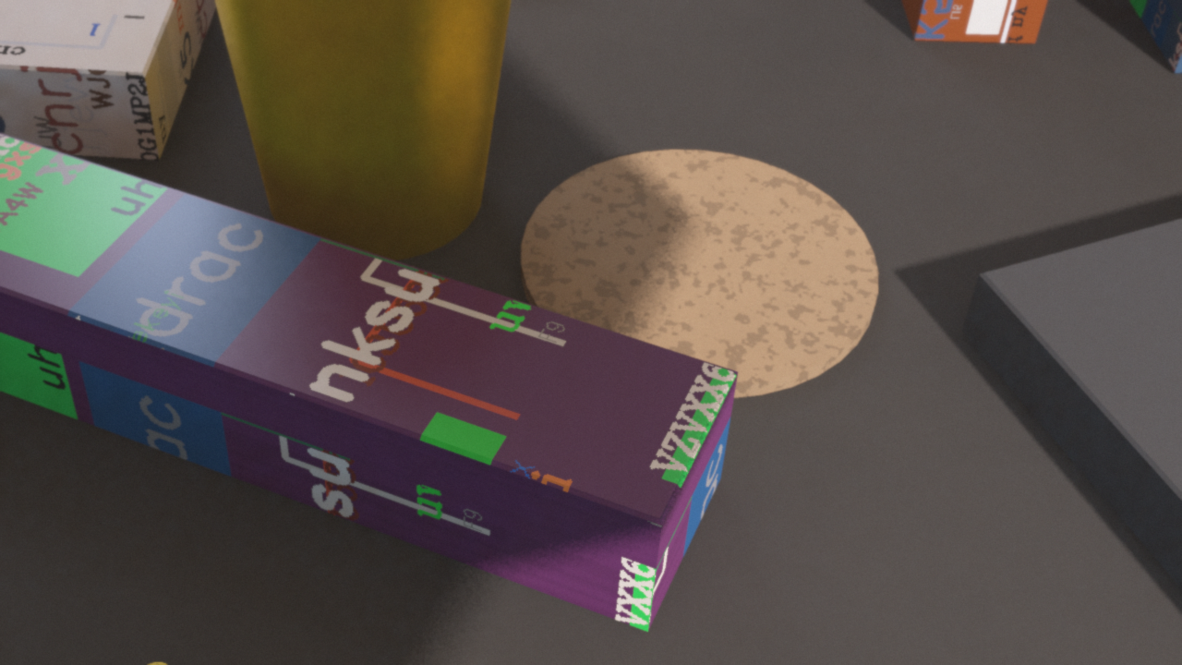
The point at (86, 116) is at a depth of 40 centimeters.
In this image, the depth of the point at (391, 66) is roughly 34 centimeters.
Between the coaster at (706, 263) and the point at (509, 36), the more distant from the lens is the point at (509, 36).
